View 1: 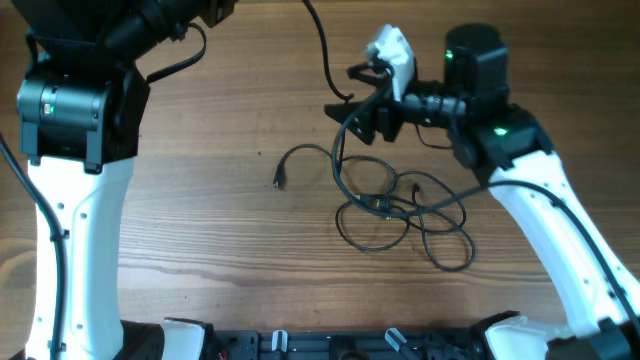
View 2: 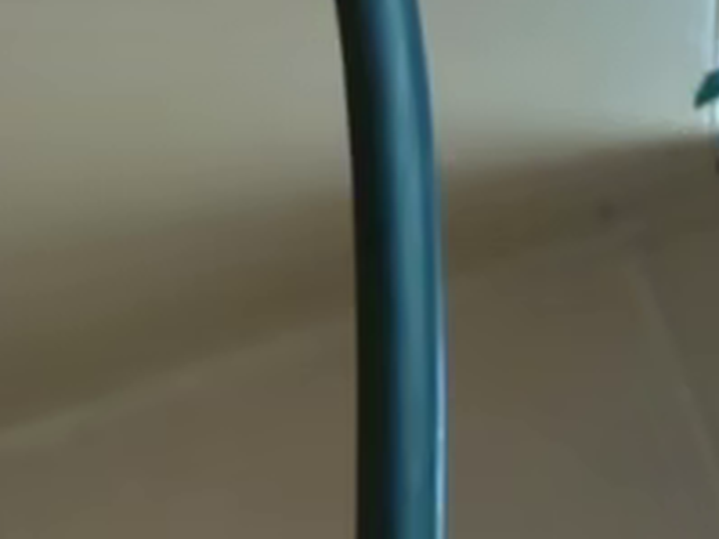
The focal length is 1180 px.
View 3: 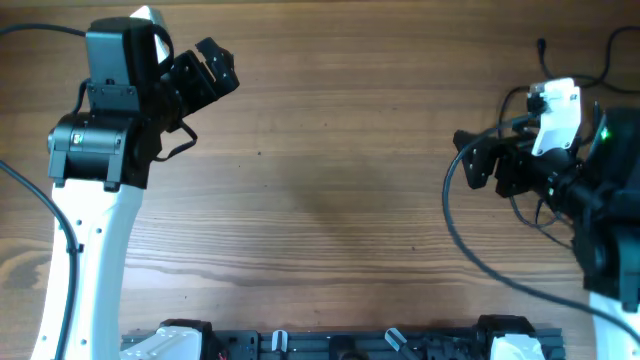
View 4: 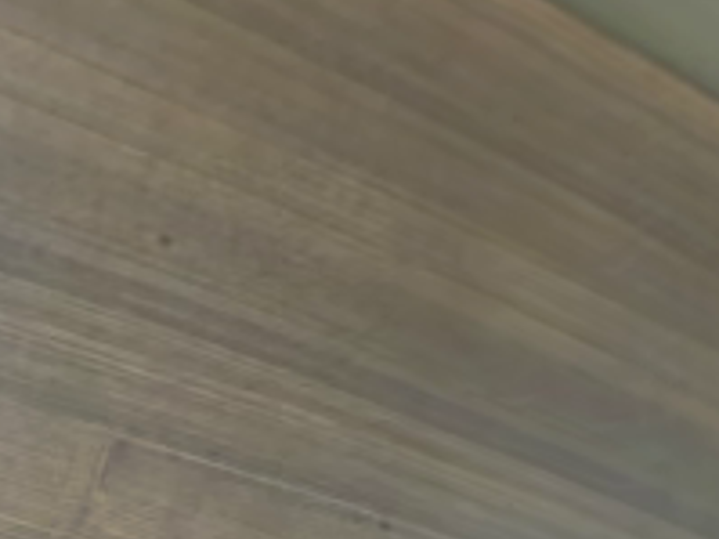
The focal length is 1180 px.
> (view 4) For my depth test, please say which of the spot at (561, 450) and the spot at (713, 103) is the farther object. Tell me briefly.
I think the spot at (713, 103).
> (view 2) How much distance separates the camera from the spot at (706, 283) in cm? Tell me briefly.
It's roughly 95.6 centimeters from the lens.
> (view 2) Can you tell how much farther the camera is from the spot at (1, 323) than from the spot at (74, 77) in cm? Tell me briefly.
It's 25.5 centimeters farther away.
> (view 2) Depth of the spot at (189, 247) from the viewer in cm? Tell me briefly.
Looks like 88.6 centimeters.
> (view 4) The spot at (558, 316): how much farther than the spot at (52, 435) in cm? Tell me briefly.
The gap is 11.3 centimeters.
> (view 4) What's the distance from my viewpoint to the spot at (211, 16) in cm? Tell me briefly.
It's roughly 50.0 centimeters from the lens.
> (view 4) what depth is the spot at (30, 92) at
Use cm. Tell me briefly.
The depth is 45.5 centimeters.
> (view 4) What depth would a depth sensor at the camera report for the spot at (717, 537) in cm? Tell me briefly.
The spot at (717, 537) sits about 53.0 centimeters away.
